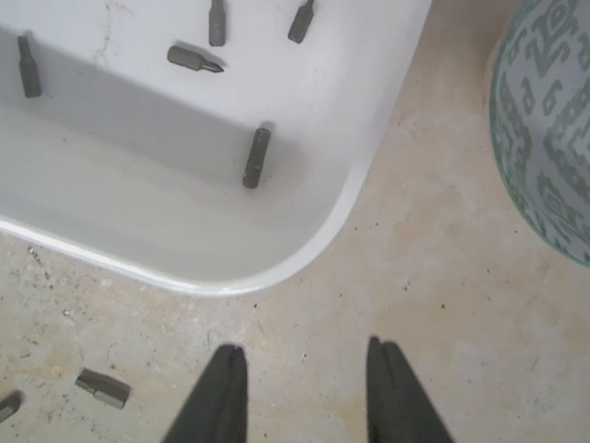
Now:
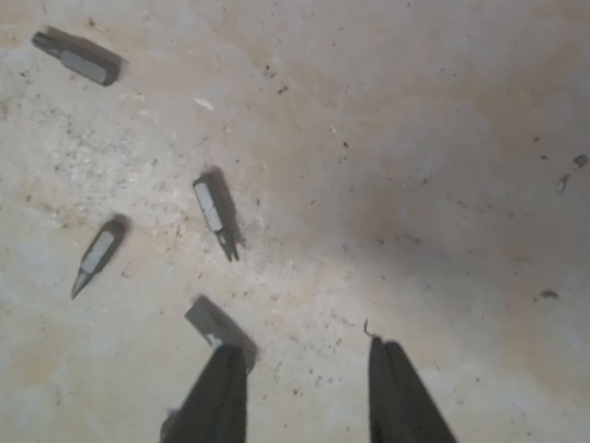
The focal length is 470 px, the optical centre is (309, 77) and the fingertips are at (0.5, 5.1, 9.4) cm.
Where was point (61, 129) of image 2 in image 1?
[87, 429]
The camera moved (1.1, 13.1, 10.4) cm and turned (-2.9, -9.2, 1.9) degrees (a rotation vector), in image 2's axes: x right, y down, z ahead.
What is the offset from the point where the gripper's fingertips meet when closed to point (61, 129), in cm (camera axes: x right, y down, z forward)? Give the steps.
Same point in image 1: (87, 429)
Lens distortion: small, but non-square pixels can throw off triangulation
Estimated depth ≈ 13.9 cm
Right of the camera = (x − centre x) × depth / focal length = (61 − 309) × 13.9 / 470 = -7.3 cm
Down from the camera = (y − centre y) × depth / focal length = (129 − 77) × 13.9 / 470 = 1.5 cm
Offset = (right, down, depth) − fingertips = (-7.3, 1.5, 13.9) − (0.5, 5.1, 9.4) = (-7.8, -3.6, 4.5) cm
Between the fingers? no
